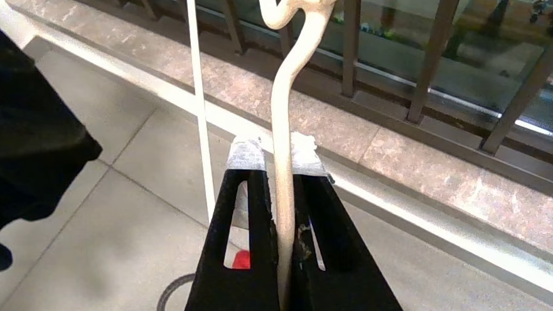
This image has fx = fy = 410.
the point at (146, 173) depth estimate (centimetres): 119
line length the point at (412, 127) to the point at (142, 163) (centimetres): 79
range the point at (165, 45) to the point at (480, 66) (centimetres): 71
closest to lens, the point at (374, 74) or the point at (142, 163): point at (374, 74)
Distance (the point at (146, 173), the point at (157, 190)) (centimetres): 7
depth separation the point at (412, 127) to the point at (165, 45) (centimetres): 24
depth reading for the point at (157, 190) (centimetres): 116
